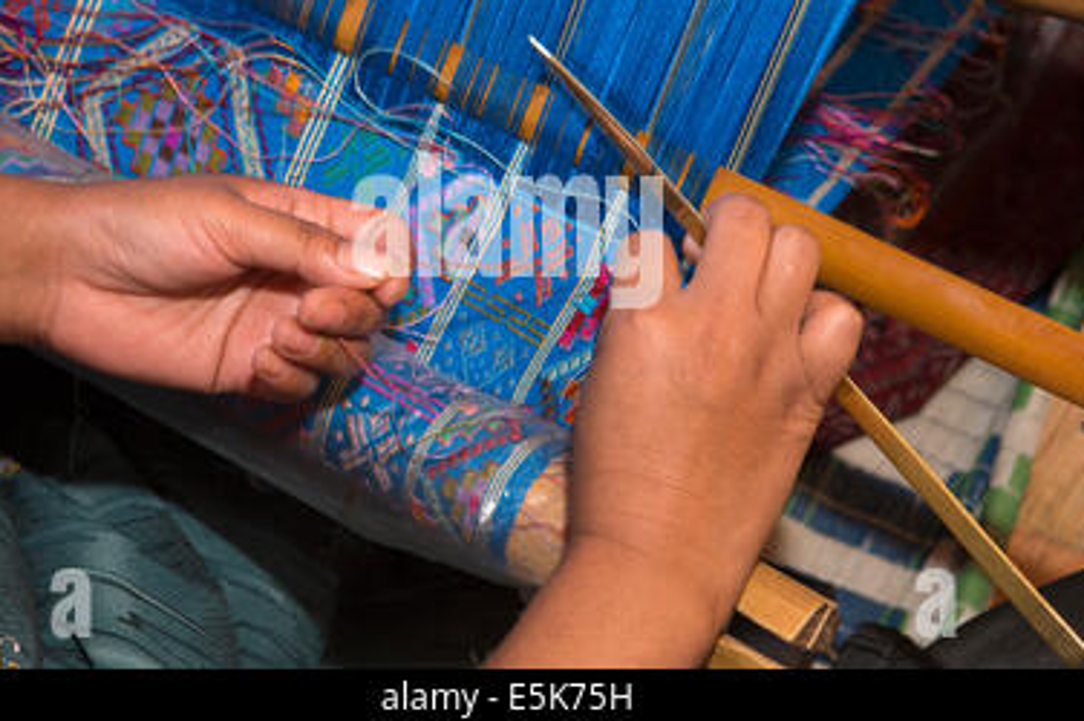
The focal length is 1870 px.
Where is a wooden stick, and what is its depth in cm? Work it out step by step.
Position in the image: (860, 410)
Opposite edges: (531, 41), (1079, 658)
Apparent span = √((1079 - 531)² + (658 - 41)²) = 825 px
Physical span ≈ 32.0 cm
Distance from the camera = focal length × physical span / apparent span = 1870 × 32.0 / 825 = 72.5 cm
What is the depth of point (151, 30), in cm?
98.6
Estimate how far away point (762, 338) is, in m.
0.719
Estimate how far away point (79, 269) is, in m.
0.797
